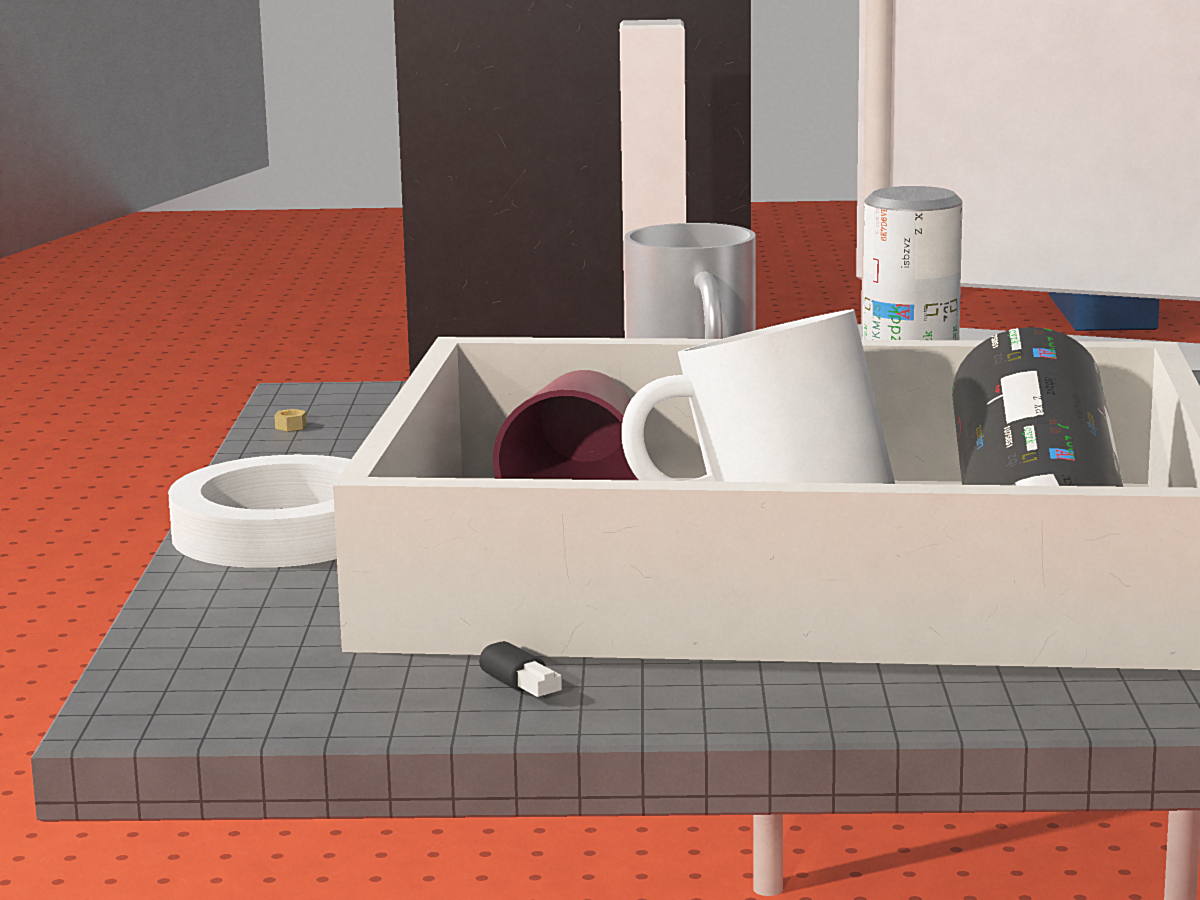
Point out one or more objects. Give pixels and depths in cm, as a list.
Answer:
- nut (290, 420): 134.2 cm

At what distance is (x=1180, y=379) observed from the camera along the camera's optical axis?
112.8cm

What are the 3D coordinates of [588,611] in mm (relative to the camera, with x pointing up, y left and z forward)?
(-68, 5, 995)

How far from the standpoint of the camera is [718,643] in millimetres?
993

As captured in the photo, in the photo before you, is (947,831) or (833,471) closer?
(833,471)

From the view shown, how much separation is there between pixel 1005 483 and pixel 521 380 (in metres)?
0.314

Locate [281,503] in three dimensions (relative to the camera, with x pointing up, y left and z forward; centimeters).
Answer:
(-2.7, 16.3, 120.5)

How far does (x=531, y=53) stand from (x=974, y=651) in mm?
2947

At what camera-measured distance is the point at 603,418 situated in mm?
1209

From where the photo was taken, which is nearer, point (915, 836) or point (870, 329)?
point (870, 329)

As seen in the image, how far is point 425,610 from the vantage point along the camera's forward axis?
1.002m

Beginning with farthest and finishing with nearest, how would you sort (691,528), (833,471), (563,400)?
(563,400) → (833,471) → (691,528)

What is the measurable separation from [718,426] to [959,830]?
4.511 feet

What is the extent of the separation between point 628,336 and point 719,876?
1005 millimetres

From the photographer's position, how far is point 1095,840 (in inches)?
91.19

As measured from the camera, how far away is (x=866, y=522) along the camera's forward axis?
0.971m

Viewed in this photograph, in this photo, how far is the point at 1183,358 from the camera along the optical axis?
3.824 ft

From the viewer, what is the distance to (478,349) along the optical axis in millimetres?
1225
